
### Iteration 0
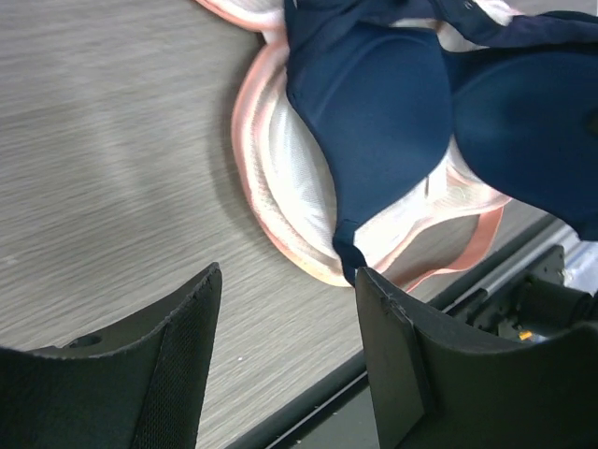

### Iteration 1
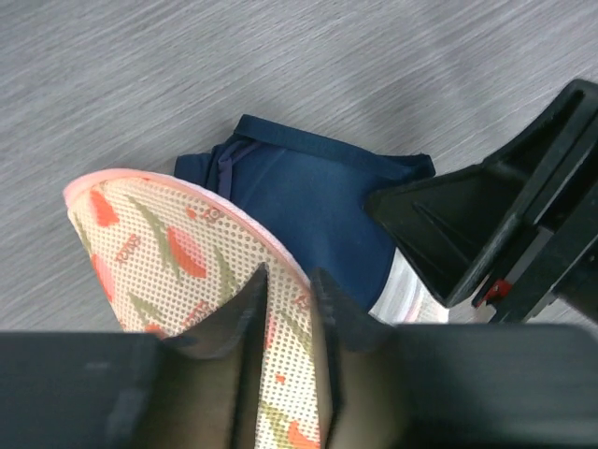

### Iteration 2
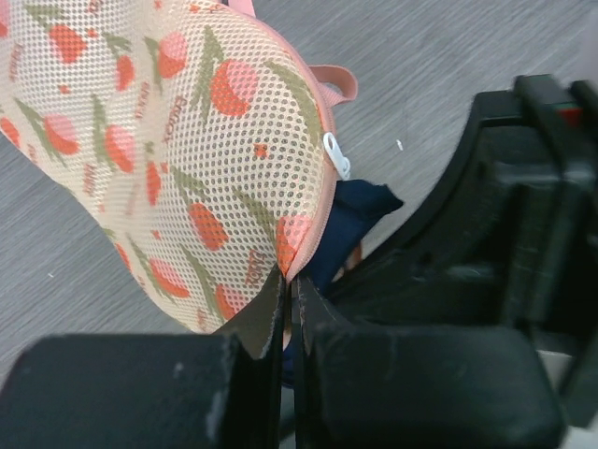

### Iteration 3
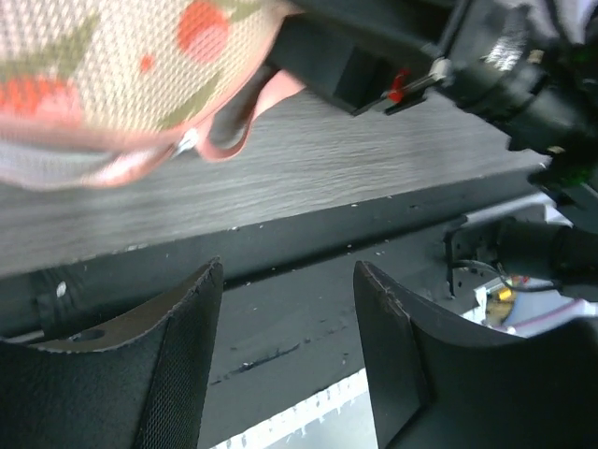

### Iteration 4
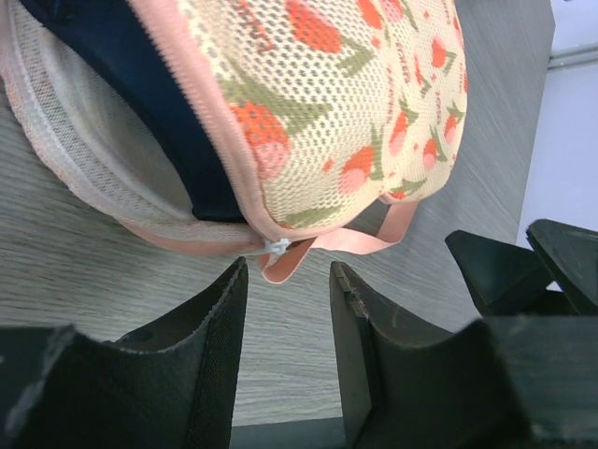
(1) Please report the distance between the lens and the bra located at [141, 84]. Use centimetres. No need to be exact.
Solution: 10 cm
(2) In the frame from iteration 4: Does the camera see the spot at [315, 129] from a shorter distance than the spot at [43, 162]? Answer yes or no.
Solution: Yes
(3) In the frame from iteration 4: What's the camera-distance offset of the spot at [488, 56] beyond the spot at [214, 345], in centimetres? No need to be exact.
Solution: 37 cm
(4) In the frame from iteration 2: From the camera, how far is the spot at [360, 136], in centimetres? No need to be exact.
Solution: 28 cm
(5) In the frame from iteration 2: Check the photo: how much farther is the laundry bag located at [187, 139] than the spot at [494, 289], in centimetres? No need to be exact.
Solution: 6 cm
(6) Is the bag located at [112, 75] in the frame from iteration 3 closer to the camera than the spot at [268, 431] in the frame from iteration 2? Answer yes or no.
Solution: No
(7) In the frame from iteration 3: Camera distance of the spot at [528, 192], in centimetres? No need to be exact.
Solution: 47 cm
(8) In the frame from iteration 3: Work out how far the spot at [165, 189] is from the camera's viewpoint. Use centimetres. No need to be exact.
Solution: 22 cm
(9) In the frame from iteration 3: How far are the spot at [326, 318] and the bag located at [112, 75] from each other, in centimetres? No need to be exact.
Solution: 23 cm
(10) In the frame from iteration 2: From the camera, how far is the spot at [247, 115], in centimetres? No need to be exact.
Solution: 14 cm
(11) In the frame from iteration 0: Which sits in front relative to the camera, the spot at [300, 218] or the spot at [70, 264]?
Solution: The spot at [70, 264]
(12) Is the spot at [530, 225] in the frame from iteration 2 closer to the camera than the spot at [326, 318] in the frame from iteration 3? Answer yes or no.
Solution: Yes
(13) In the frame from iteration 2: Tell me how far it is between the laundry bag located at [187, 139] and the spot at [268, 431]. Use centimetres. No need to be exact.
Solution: 13 cm
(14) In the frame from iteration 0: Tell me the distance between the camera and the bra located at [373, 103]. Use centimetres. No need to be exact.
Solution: 23 cm
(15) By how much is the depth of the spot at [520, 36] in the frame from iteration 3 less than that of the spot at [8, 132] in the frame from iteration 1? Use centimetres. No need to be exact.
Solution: 4 cm
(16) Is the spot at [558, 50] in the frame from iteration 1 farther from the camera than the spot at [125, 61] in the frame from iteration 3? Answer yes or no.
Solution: Yes
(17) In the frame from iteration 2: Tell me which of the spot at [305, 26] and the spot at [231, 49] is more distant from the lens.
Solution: The spot at [305, 26]
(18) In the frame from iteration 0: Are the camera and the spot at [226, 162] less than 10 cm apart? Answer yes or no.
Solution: No
